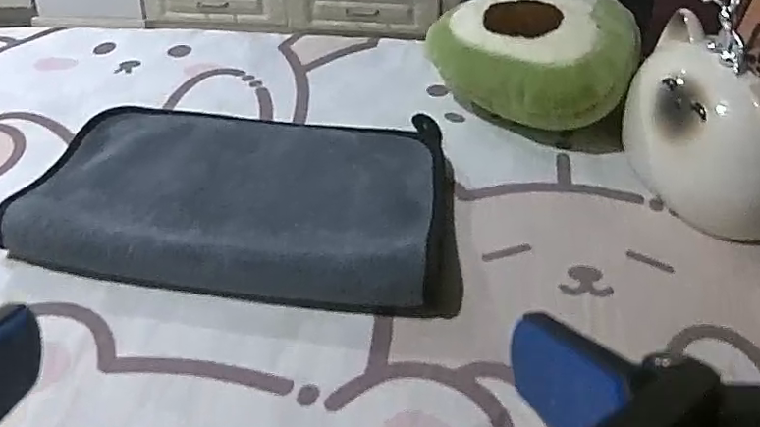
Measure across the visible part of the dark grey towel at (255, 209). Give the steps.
True size ≈ 30.2 cm
Opposite edges: (5, 203), (445, 214)
Apparent size = √((445 − 5)² + (214 − 203)²) = 440 px
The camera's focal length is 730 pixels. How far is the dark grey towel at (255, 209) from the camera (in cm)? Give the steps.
Depth = focal length × true size / apparent size = 730 × 30.2 / 440 = 50.1 cm
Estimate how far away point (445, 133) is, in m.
0.585
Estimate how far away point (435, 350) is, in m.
0.403
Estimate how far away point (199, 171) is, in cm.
54.3
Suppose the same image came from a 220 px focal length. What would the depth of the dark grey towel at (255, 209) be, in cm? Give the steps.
Depth = focal length × true size / apparent size = 220 × 30.2 / 440 = 15.1 cm
